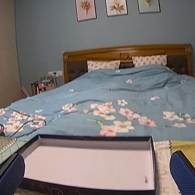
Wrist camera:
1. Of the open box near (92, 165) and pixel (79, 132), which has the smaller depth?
the open box near (92, 165)
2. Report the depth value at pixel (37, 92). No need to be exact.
around 258 centimeters
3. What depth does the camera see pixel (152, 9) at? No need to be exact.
around 214 centimeters
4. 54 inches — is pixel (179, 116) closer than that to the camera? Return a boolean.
true
